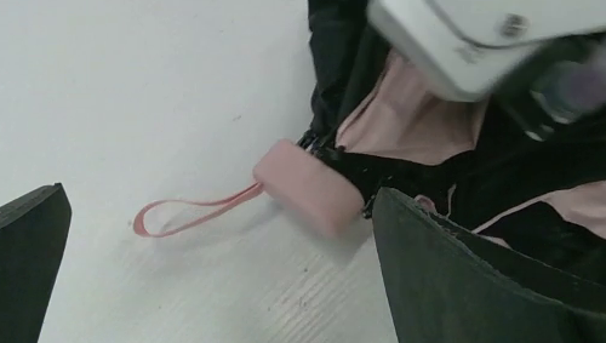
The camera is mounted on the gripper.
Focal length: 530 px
Measured from the camera, the closer of the surface at [186, 171] and the surface at [604, 313] is the surface at [604, 313].
Of the surface at [411, 206] and the surface at [362, 342], the camera is farther from the surface at [362, 342].
From the viewpoint of this photo, the surface at [182, 143] is thirty-two centimetres away.
Out of the surface at [315, 171] and the surface at [533, 41], closest to the camera is the surface at [533, 41].
